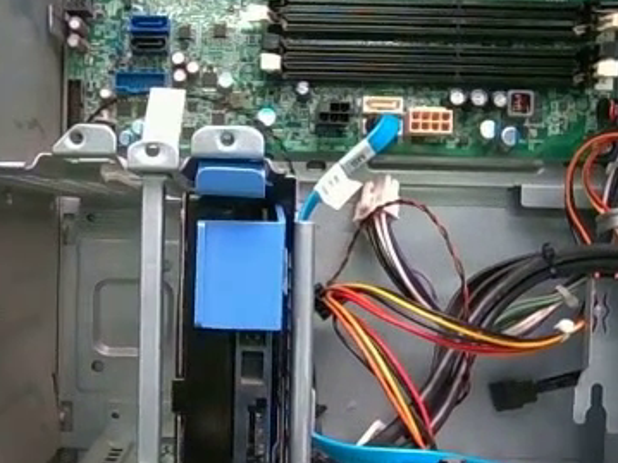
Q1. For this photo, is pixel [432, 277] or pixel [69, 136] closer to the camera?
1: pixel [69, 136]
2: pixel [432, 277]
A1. 1

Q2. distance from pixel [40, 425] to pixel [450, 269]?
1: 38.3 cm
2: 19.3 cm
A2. 2

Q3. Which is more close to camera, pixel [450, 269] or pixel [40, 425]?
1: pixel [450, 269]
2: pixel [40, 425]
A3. 2

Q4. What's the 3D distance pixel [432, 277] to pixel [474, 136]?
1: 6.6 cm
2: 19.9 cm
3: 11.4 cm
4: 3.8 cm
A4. 1

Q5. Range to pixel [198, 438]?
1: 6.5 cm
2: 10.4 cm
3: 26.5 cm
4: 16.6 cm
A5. 4

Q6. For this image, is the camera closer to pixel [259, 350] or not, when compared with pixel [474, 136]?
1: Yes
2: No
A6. 1

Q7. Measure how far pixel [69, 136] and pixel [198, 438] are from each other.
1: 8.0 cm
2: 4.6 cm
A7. 1

